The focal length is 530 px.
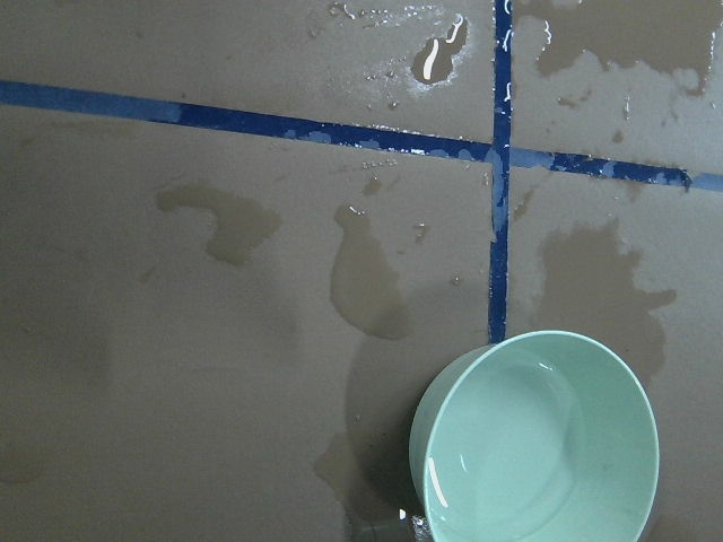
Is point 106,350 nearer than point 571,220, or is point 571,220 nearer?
point 106,350

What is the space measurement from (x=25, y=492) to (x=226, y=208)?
0.141 meters

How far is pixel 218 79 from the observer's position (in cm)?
23.3

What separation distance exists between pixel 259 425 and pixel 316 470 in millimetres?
35

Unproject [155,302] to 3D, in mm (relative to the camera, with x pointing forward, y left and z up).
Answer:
(224, 88, -12)

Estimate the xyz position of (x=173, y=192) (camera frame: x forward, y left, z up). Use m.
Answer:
(0.227, 0.081, 0.035)

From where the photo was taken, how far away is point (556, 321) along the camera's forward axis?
281 millimetres

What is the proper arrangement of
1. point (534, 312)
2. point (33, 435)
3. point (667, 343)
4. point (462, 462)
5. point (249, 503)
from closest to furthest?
point (33, 435)
point (249, 503)
point (462, 462)
point (534, 312)
point (667, 343)

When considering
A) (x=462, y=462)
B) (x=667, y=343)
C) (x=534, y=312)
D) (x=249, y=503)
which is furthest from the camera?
(x=667, y=343)

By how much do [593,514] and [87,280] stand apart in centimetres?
25.9

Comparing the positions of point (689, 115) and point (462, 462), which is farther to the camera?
point (689, 115)

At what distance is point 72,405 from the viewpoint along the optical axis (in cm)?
21.4

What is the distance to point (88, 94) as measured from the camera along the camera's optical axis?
0.712 ft

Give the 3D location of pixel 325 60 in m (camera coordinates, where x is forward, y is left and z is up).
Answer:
(0.247, 0.017, 0.100)

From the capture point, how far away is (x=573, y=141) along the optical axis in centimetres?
28.6

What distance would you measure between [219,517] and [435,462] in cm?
10.2

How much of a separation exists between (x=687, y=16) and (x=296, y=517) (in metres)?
0.354

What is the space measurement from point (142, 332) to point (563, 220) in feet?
0.712

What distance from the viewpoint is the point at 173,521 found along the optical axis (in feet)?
0.739

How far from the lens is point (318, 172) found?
246mm

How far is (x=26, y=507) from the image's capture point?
0.209 metres

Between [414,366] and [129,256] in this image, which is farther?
[414,366]

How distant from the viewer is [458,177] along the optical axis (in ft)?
0.874
